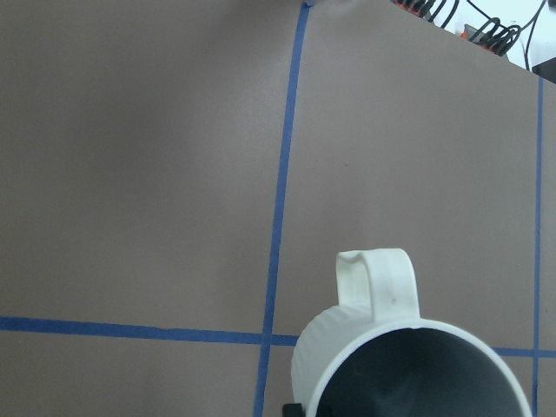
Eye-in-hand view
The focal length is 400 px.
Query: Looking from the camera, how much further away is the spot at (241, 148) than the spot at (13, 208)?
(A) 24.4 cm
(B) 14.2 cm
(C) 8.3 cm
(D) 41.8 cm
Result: C
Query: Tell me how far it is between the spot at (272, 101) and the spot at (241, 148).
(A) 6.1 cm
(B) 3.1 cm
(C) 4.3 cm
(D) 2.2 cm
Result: A
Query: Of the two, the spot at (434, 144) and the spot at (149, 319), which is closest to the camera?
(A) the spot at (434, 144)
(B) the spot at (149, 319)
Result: B
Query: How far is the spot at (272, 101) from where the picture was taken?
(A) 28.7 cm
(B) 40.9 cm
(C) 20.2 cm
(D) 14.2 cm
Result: B
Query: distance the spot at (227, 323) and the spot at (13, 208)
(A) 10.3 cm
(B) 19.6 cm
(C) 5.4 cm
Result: B
